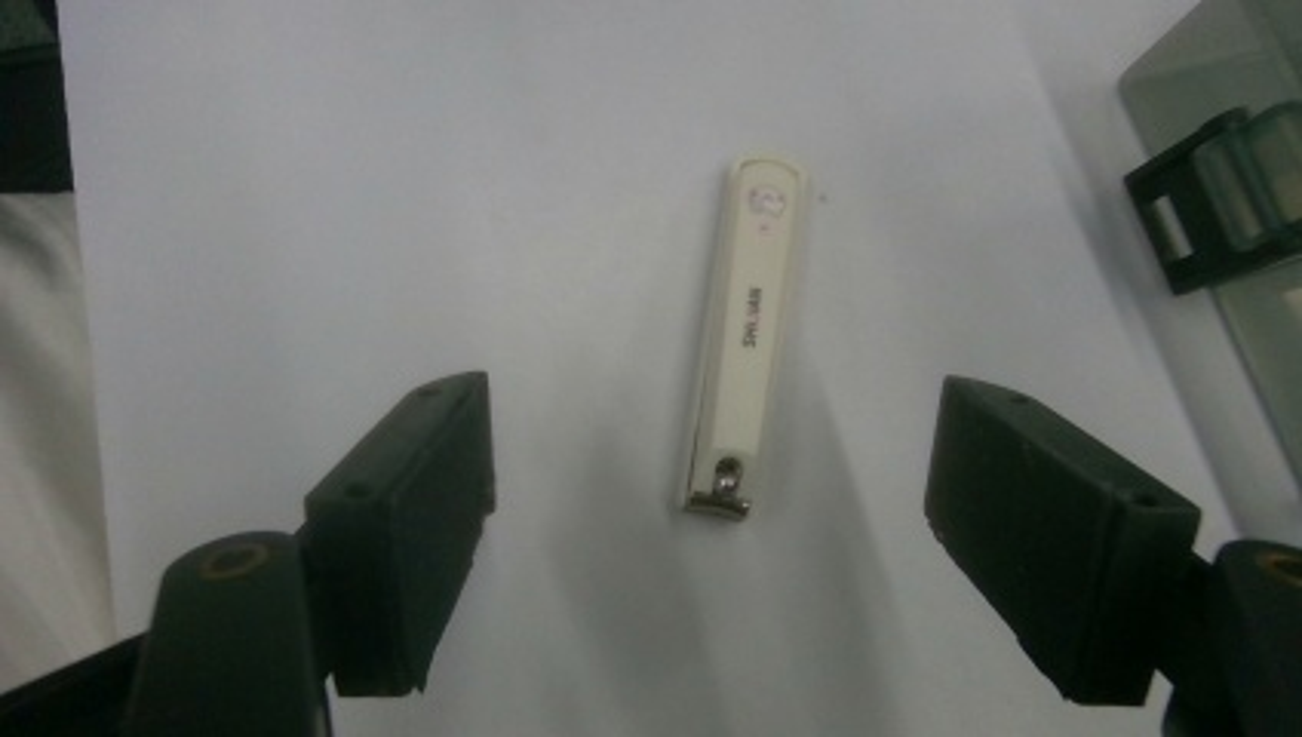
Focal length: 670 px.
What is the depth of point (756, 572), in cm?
12.0
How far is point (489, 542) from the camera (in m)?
0.118
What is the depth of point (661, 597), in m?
0.118
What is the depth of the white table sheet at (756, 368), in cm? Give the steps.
Physical span ~ 21.9 cm
Opposite edges: (96, 368), (1239, 368)
Span in pixels = 1239 - 96 = 1143 px
Distance = focal length * physical span / span in pixels = 670 * 21.9 / 1143 = 12.8 cm
